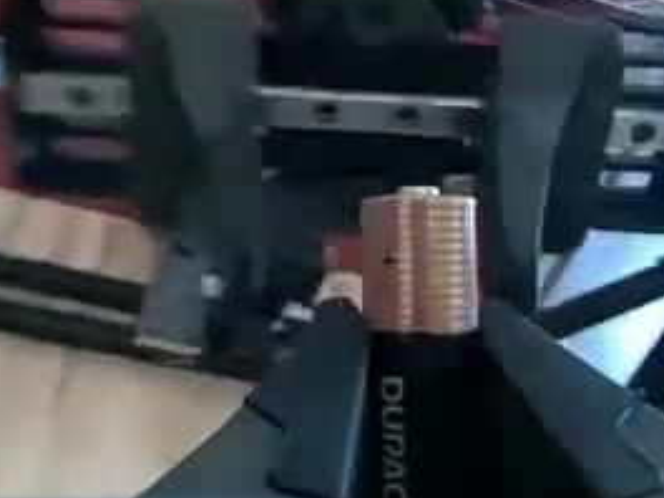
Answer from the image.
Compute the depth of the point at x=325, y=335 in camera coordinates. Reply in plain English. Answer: Its depth is about 3.7 in.
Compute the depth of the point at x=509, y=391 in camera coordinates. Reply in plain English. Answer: Its depth is about 3.2 in.
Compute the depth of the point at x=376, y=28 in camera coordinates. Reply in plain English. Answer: Its depth is about 9.0 in.
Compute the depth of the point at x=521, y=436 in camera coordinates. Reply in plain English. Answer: Its depth is about 3.1 in.
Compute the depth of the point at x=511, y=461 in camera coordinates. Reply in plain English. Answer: Its depth is about 3.2 in.
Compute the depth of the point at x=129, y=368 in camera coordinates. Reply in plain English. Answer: Its depth is about 25.3 in.
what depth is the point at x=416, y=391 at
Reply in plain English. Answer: Approximately 3.6 in.
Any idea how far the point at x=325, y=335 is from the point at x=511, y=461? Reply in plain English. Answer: I'd say 1.0 in.
